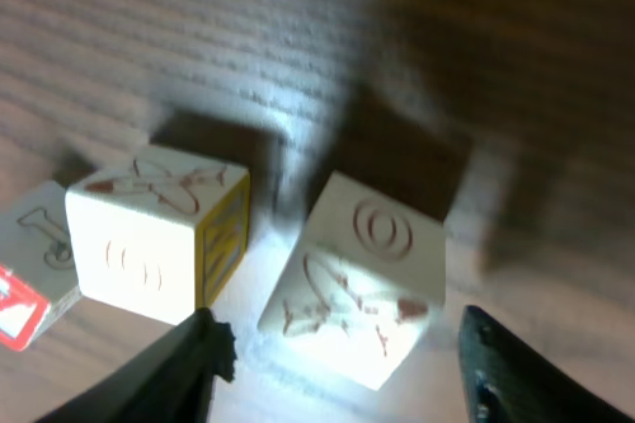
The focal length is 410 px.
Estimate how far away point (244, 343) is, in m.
0.140
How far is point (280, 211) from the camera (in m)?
0.112
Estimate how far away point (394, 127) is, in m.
0.094
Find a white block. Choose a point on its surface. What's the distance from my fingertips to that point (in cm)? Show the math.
Where the fingertips would meet: pixel (331, 344), depth ≈ 9.5 cm
White block: pixel (156, 208), depth ≈ 8.6 cm
Forward = object depth - fingertip depth = 8.6 - 9.5 = -0.9 cm
Right of the fingertips ≈ -3.7 cm
Down from the fingertips ≈ -3.1 cm
Distance = sqrt(forward^2 + right^2 + down^2) = sqrt((-0.9)^2 + (-3.7)^2 + (-3.1)^2) = 4.9 cm
